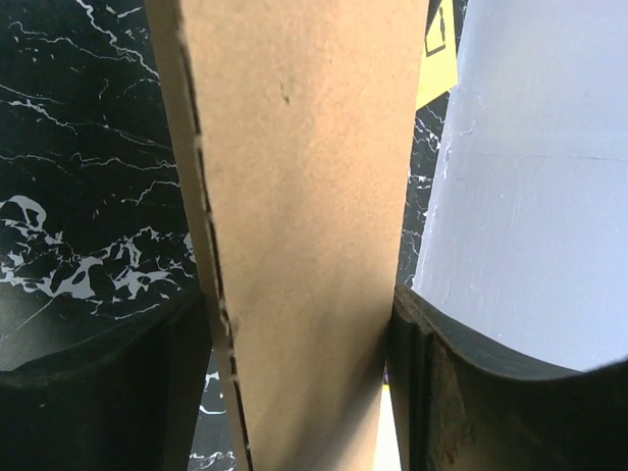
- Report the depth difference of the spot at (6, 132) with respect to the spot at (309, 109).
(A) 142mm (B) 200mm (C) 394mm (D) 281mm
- (A) 142mm
